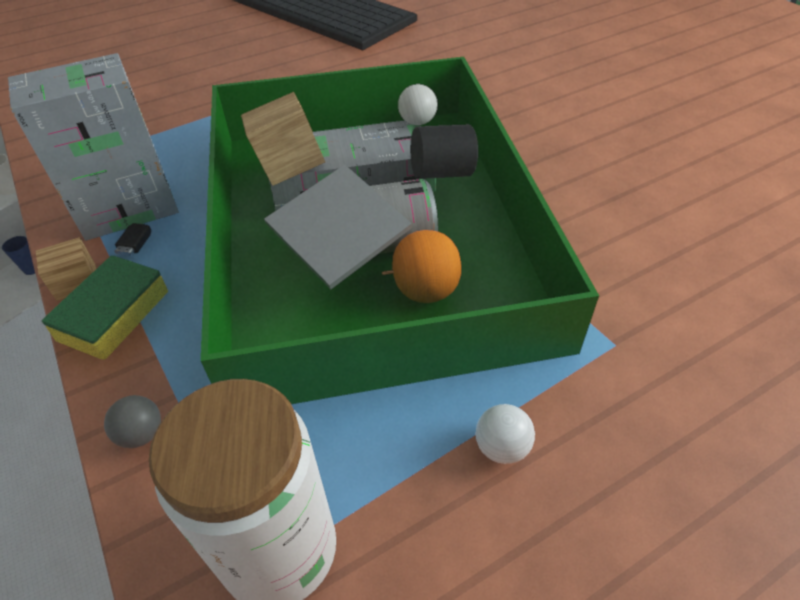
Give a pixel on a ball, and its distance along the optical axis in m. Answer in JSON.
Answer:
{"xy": [505, 434], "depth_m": 0.415}

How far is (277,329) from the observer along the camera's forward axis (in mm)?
531

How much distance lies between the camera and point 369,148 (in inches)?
24.81

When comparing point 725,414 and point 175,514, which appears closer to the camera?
point 175,514

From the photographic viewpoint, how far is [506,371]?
0.499 meters

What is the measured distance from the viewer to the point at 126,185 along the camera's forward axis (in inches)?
23.60

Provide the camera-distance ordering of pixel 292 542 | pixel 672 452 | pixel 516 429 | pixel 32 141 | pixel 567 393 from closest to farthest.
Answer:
pixel 292 542, pixel 516 429, pixel 672 452, pixel 567 393, pixel 32 141

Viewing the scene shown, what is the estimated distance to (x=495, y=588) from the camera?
0.386 m

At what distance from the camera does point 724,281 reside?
22.12 inches

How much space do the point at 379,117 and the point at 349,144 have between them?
0.130 metres

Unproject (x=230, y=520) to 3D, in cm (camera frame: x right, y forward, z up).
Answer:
(-7.9, 27.6, -10.3)

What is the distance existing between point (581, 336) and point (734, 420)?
5.18 inches

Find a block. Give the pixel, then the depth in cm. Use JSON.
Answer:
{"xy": [64, 266], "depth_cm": 54.5}

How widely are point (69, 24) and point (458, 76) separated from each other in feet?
2.282

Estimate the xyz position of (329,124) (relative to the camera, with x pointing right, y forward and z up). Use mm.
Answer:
(-89, 744, 220)

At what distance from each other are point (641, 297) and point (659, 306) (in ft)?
0.058

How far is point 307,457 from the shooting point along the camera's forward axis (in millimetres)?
304

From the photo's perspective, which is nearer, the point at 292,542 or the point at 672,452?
the point at 292,542

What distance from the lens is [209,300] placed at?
0.459 m
